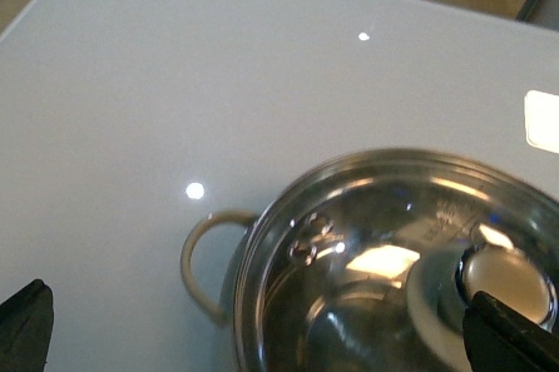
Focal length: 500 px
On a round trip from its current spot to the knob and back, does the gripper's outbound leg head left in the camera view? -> no
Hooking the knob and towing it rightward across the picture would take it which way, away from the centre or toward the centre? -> away from the centre
